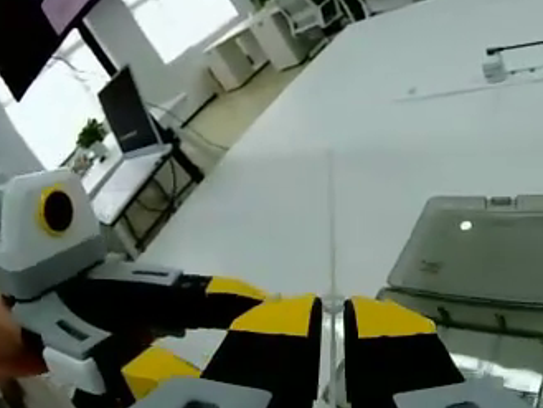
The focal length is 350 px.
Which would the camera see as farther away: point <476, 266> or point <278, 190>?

Point <278, 190>, it's more distant.

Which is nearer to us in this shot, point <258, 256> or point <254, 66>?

Point <258, 256> is closest.

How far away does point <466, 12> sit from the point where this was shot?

Looks like 0.679 meters.

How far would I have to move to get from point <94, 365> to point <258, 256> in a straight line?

Looks like 0.403 meters.

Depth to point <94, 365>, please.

That's 0.126 meters.

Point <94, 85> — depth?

About 4.294 meters.

